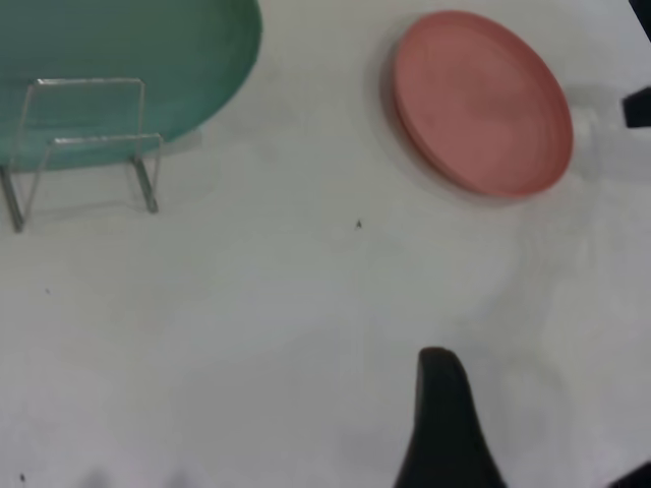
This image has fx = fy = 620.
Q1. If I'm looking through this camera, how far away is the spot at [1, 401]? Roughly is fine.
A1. 35 centimeters

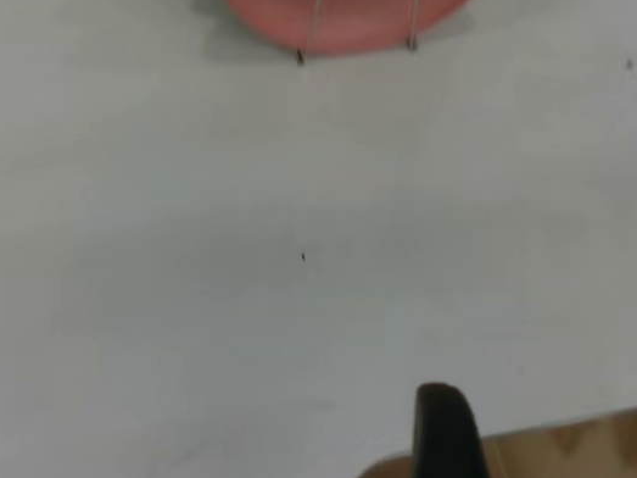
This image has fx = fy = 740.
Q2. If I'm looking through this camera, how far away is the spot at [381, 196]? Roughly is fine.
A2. 50 centimeters

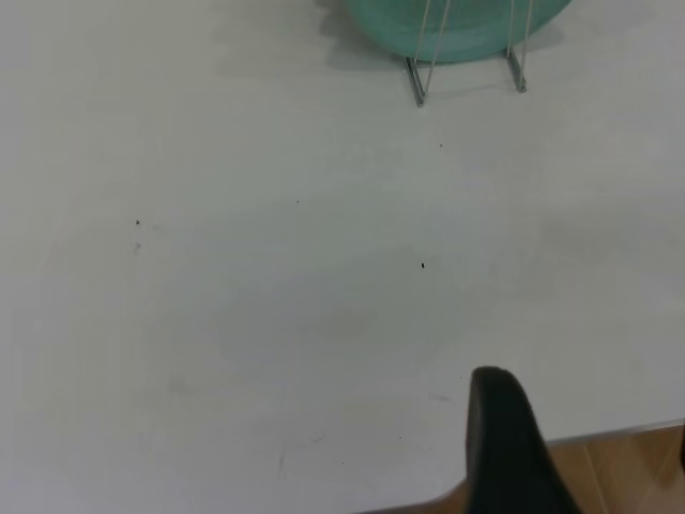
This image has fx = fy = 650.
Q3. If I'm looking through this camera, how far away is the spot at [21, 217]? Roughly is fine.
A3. 50 centimeters

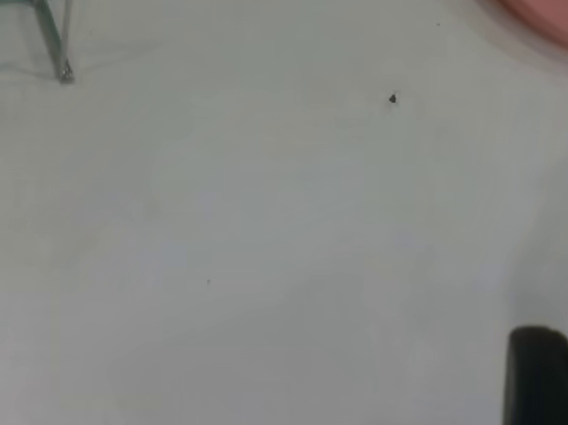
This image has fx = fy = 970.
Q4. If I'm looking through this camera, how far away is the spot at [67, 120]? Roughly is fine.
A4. 42 centimeters

